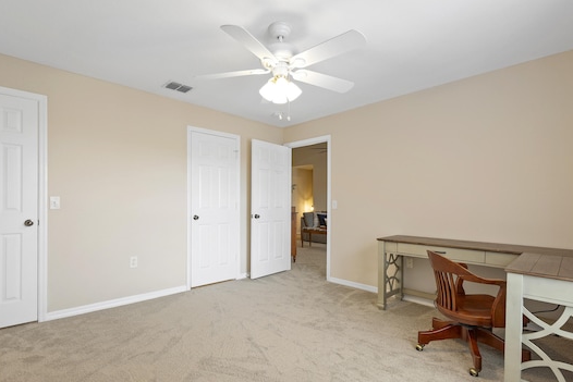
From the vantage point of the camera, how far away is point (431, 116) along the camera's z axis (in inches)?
135

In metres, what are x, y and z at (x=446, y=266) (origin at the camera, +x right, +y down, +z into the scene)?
(1.12, 0.53, 2.12)

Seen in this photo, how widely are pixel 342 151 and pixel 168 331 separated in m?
3.11

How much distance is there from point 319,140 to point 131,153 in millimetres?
2642

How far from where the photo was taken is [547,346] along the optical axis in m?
2.41

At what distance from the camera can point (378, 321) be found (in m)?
2.86

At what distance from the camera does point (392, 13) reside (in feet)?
6.82

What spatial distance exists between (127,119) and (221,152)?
4.26 ft

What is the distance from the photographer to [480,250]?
103 inches

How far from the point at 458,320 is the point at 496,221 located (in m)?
1.33

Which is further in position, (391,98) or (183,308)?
(391,98)

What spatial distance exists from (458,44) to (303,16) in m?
1.36

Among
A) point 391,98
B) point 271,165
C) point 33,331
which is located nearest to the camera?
point 33,331

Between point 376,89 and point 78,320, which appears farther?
point 376,89

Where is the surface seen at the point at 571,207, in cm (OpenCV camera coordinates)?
(240, 14, 263)

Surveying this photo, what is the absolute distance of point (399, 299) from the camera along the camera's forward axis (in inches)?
137

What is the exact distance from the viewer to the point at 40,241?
2.62 metres

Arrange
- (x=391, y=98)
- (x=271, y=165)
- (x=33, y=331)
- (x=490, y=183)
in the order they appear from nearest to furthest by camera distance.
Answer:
1. (x=33, y=331)
2. (x=490, y=183)
3. (x=391, y=98)
4. (x=271, y=165)

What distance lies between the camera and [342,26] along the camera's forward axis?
2.21 m

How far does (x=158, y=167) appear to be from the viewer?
3.50 meters

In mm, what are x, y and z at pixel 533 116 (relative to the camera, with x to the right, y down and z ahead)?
(2237, -671, 2821)

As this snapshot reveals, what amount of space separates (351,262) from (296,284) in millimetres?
814

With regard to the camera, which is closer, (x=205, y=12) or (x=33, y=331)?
(x=205, y=12)
